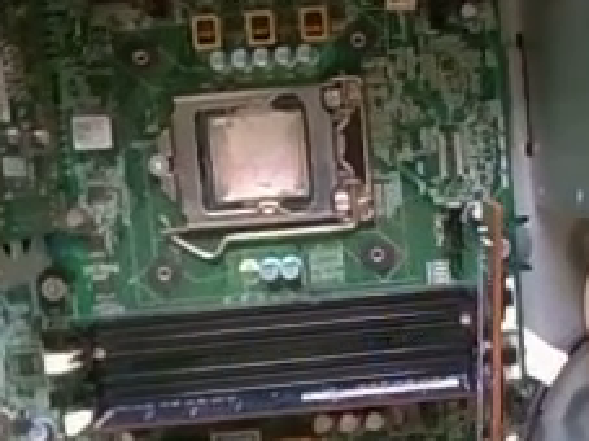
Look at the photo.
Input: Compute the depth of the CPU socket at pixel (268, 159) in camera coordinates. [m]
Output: It's about 0.353 metres away.
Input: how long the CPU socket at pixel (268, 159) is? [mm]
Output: It comes to about 73 millimetres.
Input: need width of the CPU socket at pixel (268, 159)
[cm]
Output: 4.7 centimetres or so.
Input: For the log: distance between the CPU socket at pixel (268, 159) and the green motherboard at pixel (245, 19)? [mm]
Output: I'd say 48 millimetres.
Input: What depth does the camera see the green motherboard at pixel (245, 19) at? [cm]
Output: Around 35.1 centimetres.
